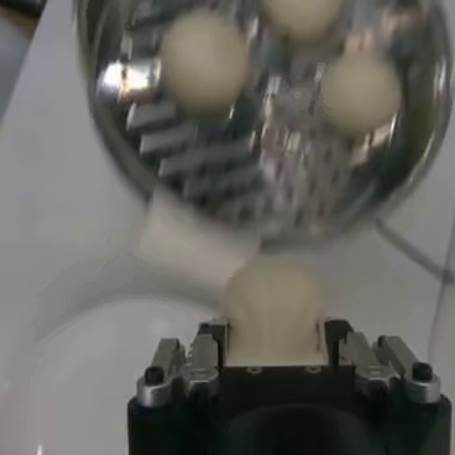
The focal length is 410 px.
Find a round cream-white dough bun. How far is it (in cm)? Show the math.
Position in the image: (360, 83)
Edges: (320, 94), (401, 94)
Apparent span = 401 - 320 = 81 px
Actual span ≈ 6.8 cm
Distance = focal length · actual span / apparent span = 410 · 6.8 / 81 = 34.4 cm
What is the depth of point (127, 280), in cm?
46.4
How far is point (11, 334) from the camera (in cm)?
42.9
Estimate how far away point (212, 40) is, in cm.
31.1
